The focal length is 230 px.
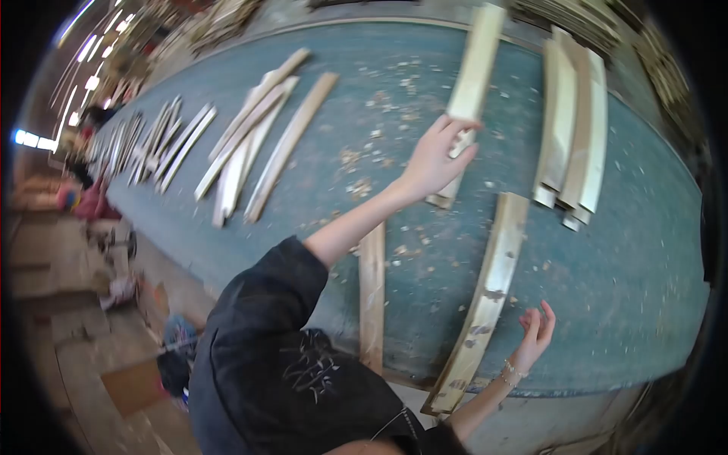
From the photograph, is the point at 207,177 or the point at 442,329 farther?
the point at 207,177

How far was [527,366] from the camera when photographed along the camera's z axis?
9.71 inches

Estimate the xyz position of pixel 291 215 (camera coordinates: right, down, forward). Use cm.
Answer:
(-16.6, -3.2, 51.8)

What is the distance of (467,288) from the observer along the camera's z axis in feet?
1.373

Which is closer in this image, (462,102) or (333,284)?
(462,102)

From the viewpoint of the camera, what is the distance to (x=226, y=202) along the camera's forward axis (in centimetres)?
55.1

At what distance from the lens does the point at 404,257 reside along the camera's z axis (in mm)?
450

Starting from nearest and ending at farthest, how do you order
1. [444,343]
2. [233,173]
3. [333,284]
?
[444,343] → [333,284] → [233,173]

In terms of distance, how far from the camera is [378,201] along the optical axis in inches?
11.66

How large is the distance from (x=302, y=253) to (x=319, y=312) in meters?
0.244

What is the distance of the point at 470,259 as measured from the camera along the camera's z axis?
417 millimetres

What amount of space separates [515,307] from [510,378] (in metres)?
0.174

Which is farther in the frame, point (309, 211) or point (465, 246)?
point (309, 211)

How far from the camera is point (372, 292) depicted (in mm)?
429

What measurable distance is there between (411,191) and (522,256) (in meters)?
0.291

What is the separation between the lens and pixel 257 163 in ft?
1.783

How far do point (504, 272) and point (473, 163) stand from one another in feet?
0.714

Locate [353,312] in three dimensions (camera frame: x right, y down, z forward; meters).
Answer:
(-0.021, 0.173, 0.465)

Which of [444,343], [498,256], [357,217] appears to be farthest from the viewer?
[444,343]

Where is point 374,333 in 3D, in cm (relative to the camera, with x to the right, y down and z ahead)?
(2.0, 20.0, 41.6)

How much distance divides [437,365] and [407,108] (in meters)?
0.540

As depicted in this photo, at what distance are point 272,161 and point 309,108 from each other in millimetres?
157

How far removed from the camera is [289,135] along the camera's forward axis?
0.511 metres
